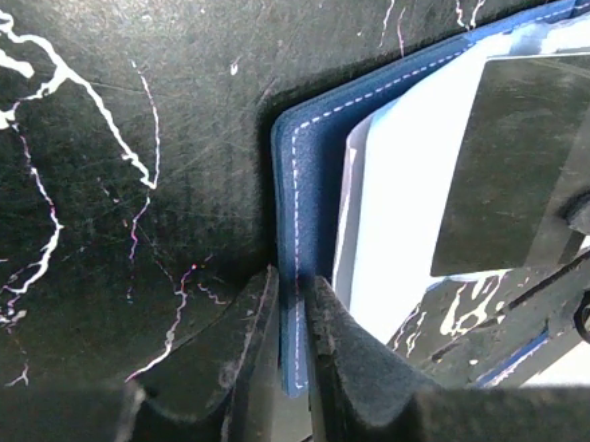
**Question:** What distance separates the surface at x=288, y=133 from the camera in millimeters?
**Answer:** 117

**Question:** What distance separates the surface at x=46, y=201 from the camera in millimeters?
**Answer:** 97

**Question:** What distance separates the surface at x=388, y=225 from the camera in millimeters?
**Answer:** 151

**Question:** What distance separates the surface at x=531, y=0 from the camera in millimeters?
**Answer:** 152

**Question:** What distance separates the surface at x=270, y=40 from the camera in millimeters?
**Answer:** 107

**Question:** What distance separates the surface at x=420, y=44 from the camera in millimeters?
**Answer:** 134

